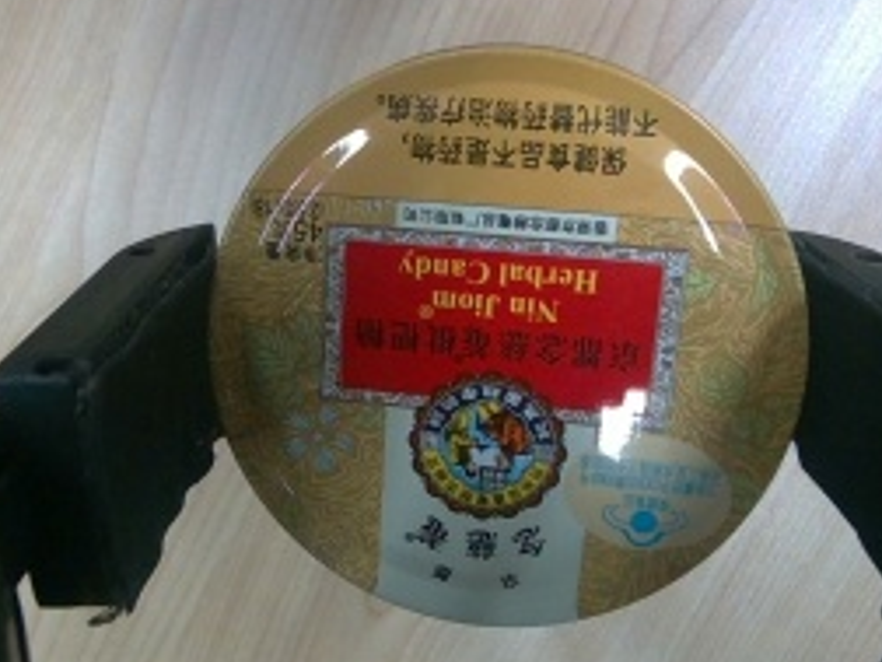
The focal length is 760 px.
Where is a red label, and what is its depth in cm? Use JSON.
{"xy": [456, 313], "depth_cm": 8.4}
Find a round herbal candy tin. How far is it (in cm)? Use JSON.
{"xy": [509, 309], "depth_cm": 8.4}
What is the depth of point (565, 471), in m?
0.086
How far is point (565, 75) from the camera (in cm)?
8.1
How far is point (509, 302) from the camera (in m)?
0.084
